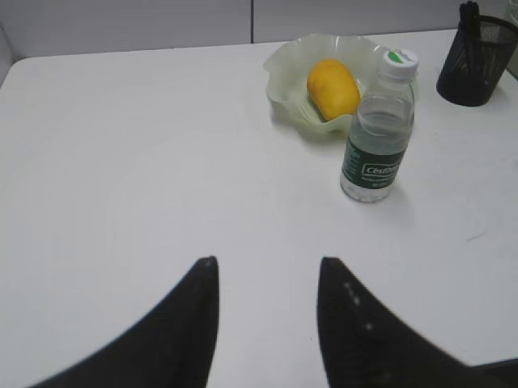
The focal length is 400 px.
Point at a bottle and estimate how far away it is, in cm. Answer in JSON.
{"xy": [382, 124], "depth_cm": 38.4}
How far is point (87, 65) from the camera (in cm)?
65.2
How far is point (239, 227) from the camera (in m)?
0.434
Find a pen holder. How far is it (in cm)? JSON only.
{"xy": [475, 64], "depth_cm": 54.6}
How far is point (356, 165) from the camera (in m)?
0.427
